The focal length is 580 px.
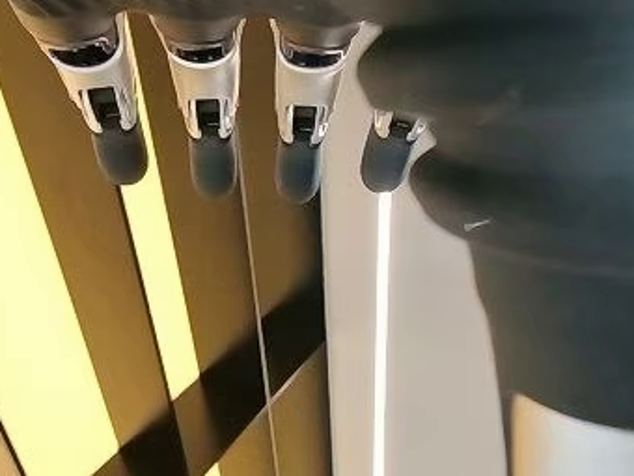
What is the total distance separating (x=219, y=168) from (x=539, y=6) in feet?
0.45

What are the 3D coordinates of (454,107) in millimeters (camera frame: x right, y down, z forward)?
(14, -13, 65)

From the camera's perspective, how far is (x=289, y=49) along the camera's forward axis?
0.15 metres

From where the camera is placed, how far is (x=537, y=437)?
0.08 m

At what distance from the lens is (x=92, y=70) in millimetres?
127

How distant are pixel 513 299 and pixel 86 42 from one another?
86 millimetres

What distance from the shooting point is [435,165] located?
0.241ft

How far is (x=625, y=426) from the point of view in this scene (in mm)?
77

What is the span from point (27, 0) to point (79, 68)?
3.2 centimetres

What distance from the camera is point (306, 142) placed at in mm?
175

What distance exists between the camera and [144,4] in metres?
0.09

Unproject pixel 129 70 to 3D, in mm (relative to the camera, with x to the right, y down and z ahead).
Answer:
(-45, -40, 139)

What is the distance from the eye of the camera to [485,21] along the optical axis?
59mm

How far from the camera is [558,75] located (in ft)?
0.20

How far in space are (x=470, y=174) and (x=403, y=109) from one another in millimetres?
11

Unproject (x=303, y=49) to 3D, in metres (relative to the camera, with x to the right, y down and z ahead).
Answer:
(-0.004, -0.044, 0.145)
